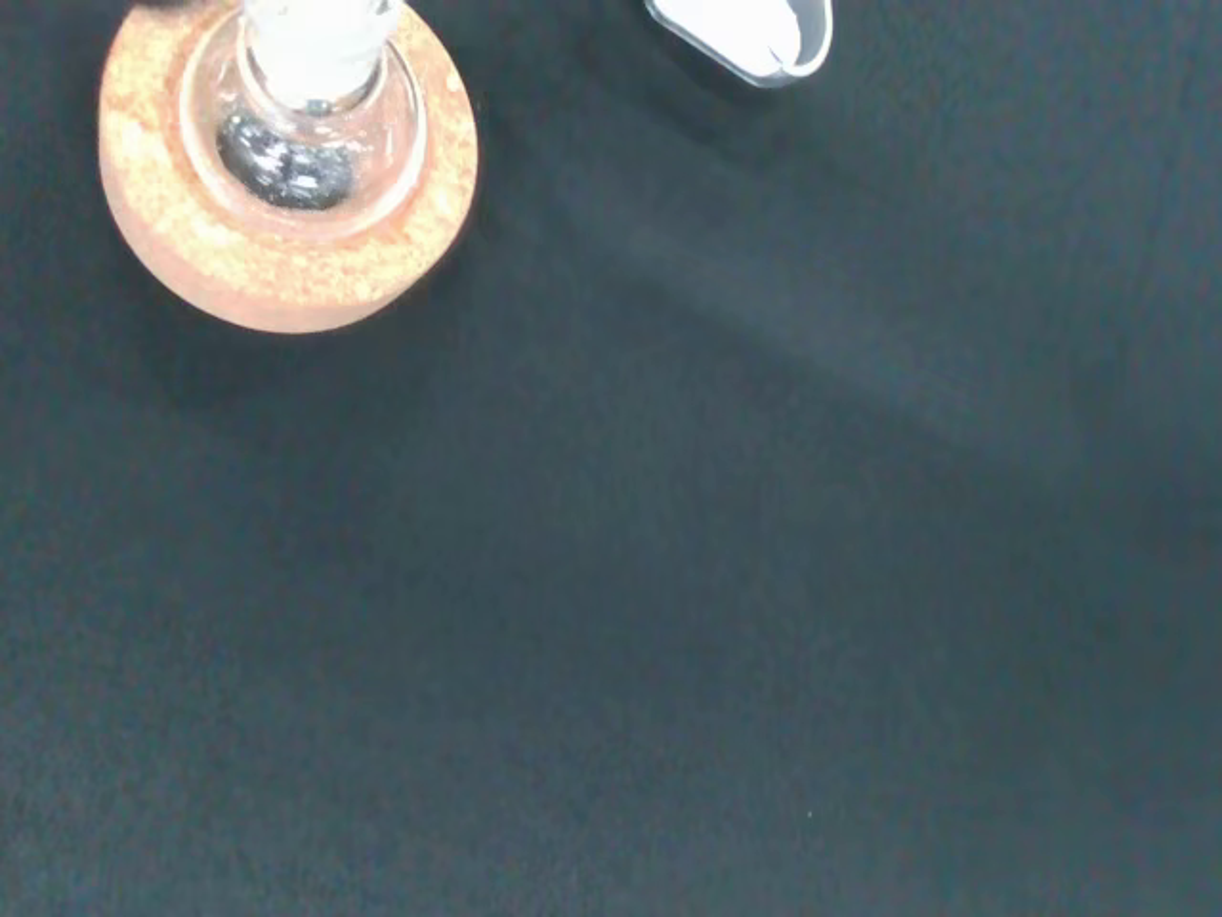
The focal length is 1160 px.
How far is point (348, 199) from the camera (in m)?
0.254
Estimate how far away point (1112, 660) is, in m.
0.373
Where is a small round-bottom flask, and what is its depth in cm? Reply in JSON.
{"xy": [287, 144], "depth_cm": 24.2}
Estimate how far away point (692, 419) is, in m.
0.318
